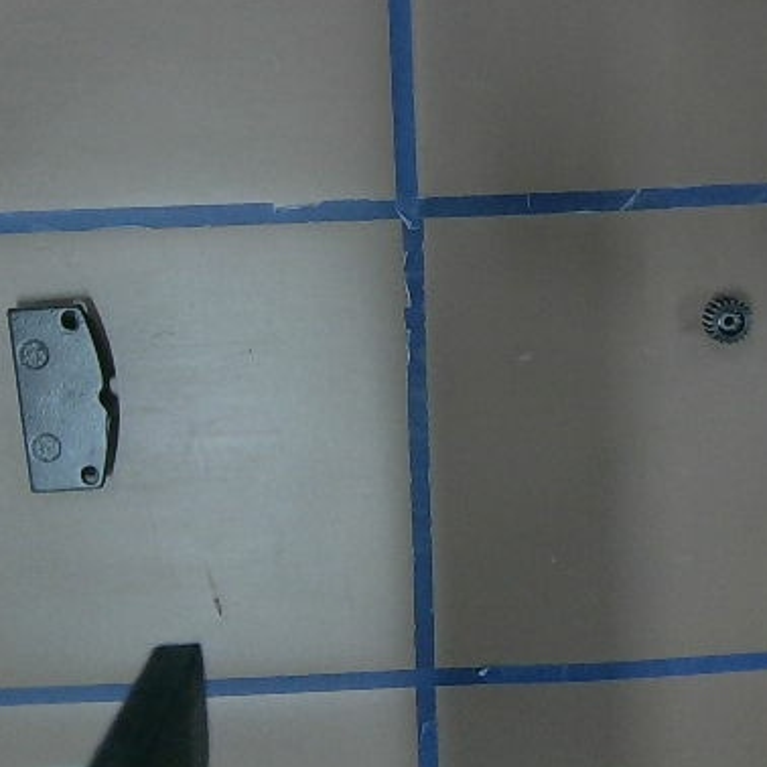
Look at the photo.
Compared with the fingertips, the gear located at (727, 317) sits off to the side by 136 mm right.
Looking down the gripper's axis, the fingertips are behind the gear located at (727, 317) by 294 mm.
